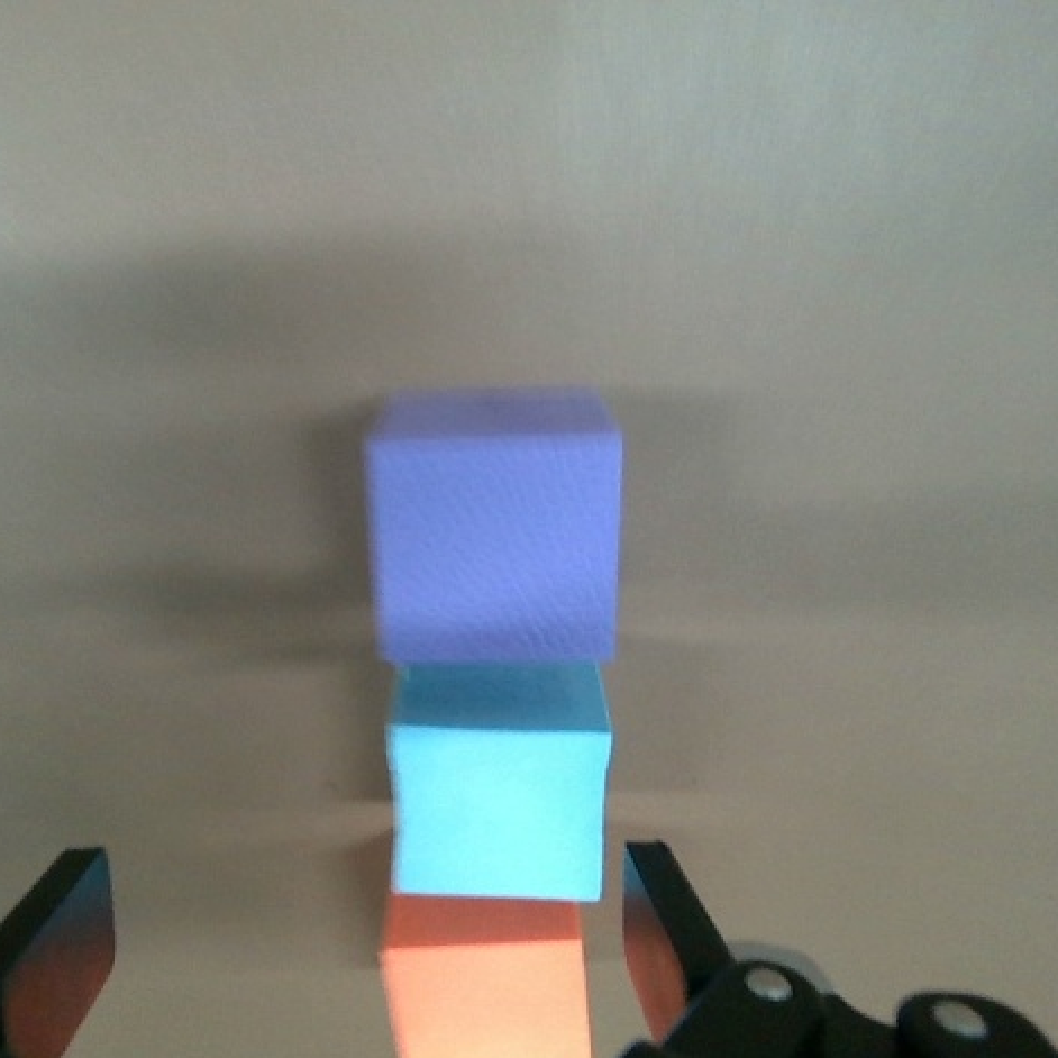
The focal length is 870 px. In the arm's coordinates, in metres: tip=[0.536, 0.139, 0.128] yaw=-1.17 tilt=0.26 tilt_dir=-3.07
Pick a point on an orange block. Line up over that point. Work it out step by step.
Orange block: pixel (481, 976)
Spot straight below the gripper: (408, 656)
Gap right in the picture ≈ 0.023 m
Gap up in the picture ≈ -0.116 m
Picture right, in the arm's axes = (cos(yaw), sin(yaw)) = (cos(-1.17), sin(-1.17)) = (0.390, -0.921)
Picture up, in the arm's axes = (-sin(yaw), cos(yaw)) = (0.921, 0.390)
Move = gap right · picture right + gap up · picture up = 0.023 · (0.390, -0.921) + (-0.116) · (0.921, 0.390) = (-0.098, -0.066) m
Goal = tip + move = (0.536, 0.139) + (-0.098, -0.066) = (0.438, 0.073) m
Distance to move = √((-0.098)² + (-0.066)²) = 0.118 m
Lined up to begin with (within 0.02 m)? 0.118 ≥ 0.02, so no
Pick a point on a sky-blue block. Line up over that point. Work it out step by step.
Sky-blue block: pixel (497, 746)
Spot straight below the gripper: (408, 656)
Gap right in the picture ≈ 0.025 m
Gap up in the picture ≈ -0.016 m
Picture right, in the arm's axes = (cos(yaw), sin(yaw)) = (cos(-1.17), sin(-1.17)) = (0.390, -0.921)
Picture up, in the arm's axes = (-sin(yaw), cos(yaw)) = (0.921, 0.390)
Move = gap right · picture right + gap up · picture up = 0.025 · (0.390, -0.921) + (-0.016) · (0.921, 0.390) = (-0.005, -0.029) m
Goal = tip + move = (0.536, 0.139) + (-0.005, -0.029) = (0.531, 0.110) m
Distance to move = √((-0.005)² + (-0.029)²) = 0.029 m
Lined up to begin with (within 0.02 m)? 0.029 ≥ 0.02, so no
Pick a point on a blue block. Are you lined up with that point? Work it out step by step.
Blue block: pixel (493, 481)
Spot straight below the gripper: (408, 656)
Gap right in the picture ≈ 0.022 m
Gap up in the picture ≈ 0.050 m
Picture right, in the arm's axes = (cos(yaw), sin(yaw)) = (cos(-1.17), sin(-1.17)) = (0.390, -0.921)
Picture up, in the arm's axes = (-sin(yaw), cos(yaw)) = (0.921, 0.390)
Move = gap right · picture right + gap up · picture up = 0.022 · (0.390, -0.921) + 0.050 · (0.921, 0.390) = (0.055, -0.001) m
Goal = tip + move = (0.536, 0.139) + (0.055, -0.001) = (0.591, 0.138) m
Distance to move = √(0.055² + (-0.001)²) = 0.055 m
Lined up (within 0.02 m)? 0.055 ≥ 0.02, so no
